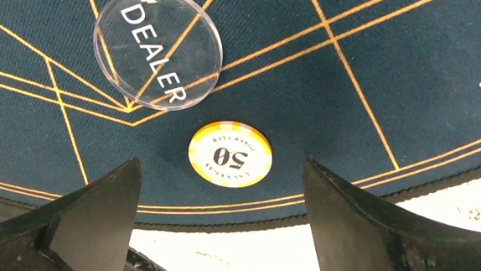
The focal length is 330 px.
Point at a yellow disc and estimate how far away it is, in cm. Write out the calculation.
Location: (230, 154)
Opposite edges: (188, 154), (271, 154)
Apparent size = 271 − 188 = 83 px
Physical size ≈ 4.0 cm
Distance from the camera = focal length × physical size / apparent size = 330 × 4.0 / 83 = 15.9 cm
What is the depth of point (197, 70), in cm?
13.2
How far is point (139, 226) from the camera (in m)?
0.207
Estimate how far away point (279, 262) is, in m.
0.220
